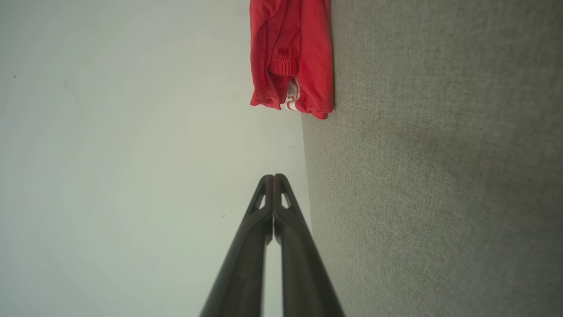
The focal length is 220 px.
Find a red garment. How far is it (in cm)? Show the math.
Pixel: (290, 38)
Edge pixels: (250, 59), (331, 59)
Size in the image = 331 - 250 = 81 px
Physical size ≈ 7.4 cm
Distance = focal length * physical size / size in the image = 220 * 7.4 / 81 = 20.1 cm
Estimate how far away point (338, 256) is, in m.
0.270
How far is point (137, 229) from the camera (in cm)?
59.8
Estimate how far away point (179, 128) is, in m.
0.505
